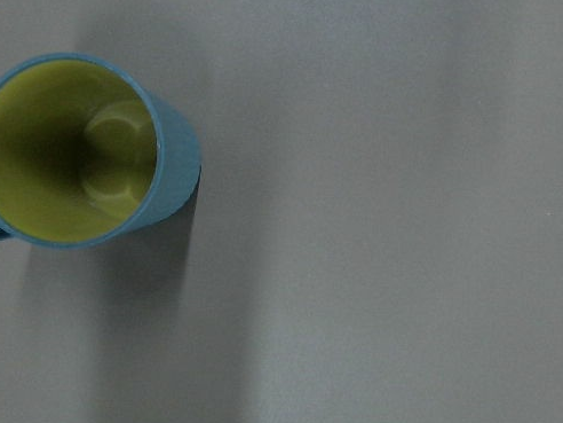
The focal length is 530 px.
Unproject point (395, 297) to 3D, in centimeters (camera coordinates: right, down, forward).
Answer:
(6.9, 5.2, 32.0)

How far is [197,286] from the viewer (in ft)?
1.068

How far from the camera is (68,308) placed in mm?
329

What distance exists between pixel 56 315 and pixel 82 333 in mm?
19

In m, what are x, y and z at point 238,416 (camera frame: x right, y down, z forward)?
(-0.026, 0.125, 0.327)

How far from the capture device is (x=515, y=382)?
0.319m

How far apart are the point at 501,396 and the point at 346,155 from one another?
0.569 ft

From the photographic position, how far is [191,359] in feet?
1.073

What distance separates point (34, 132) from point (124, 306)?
0.117 metres

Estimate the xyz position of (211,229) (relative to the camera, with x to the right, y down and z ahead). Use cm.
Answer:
(-4.3, 1.1, 32.4)

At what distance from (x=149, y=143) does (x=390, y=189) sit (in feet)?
0.486

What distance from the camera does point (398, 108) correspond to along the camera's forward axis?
0.315m

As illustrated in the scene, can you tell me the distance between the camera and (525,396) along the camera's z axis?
0.319m

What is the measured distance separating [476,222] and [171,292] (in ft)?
0.623

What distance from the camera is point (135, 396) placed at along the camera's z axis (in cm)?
32.9

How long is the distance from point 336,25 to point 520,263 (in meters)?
0.180

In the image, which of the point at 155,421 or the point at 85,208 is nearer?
the point at 85,208

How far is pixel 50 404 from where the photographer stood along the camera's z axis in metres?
0.332

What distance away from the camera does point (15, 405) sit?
13.09 inches
